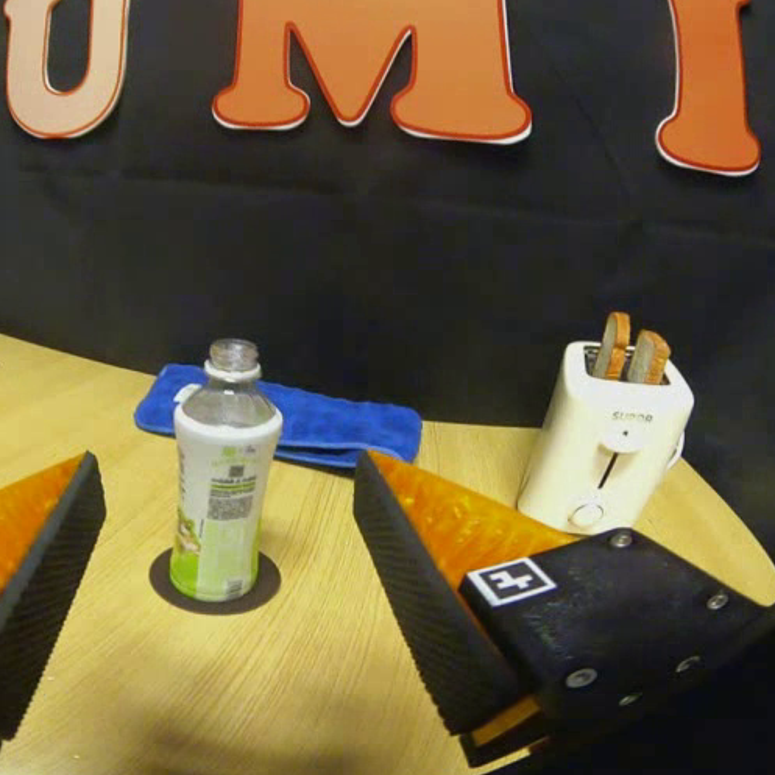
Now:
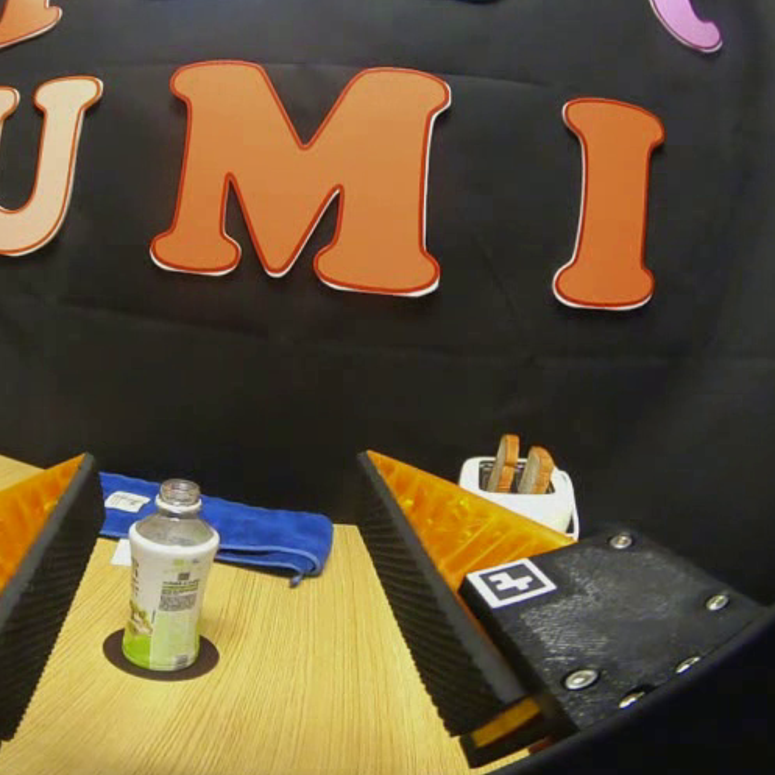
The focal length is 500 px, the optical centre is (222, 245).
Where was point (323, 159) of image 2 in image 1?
[389, 2]
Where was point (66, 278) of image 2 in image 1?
[128, 150]
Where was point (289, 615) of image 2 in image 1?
hidden
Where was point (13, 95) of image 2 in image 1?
out of view
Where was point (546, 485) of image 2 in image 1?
[660, 375]
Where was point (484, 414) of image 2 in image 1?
[589, 287]
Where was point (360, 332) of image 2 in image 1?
[449, 189]
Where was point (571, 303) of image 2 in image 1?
[676, 161]
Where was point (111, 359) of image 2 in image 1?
[180, 235]
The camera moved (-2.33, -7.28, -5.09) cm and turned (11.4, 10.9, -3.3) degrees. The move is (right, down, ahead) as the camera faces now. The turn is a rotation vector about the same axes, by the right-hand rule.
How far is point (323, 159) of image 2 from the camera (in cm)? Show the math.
In image 1: (389, 2)
Lens distortion: too large to triangulate
Estimated depth ≈ 60.7 cm
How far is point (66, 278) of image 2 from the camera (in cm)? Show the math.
In image 1: (128, 150)
Lens distortion: too large to triangulate
Estimated depth ≈ 67.5 cm
